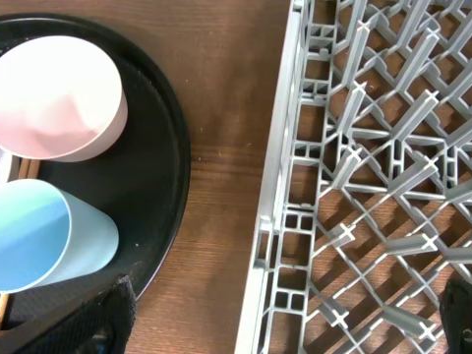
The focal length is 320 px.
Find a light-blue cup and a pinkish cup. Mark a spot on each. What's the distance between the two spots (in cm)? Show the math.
Light-blue cup: at (44, 237), depth ≈ 27.0 cm
Pinkish cup: at (48, 99), depth ≈ 32.5 cm
Offset in the image plane ≈ 13.6 cm
Depth offset = 32.5 − 27.0 = 5.5 cm
Distance = √(offset in the image plane² + depth offset²) = √(13.6² + 5.5²) = 14.7 cm
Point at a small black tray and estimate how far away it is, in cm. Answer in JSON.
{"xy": [132, 181], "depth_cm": 31.4}
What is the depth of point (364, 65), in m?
0.34
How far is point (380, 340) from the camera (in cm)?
27.4
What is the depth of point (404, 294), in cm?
27.0
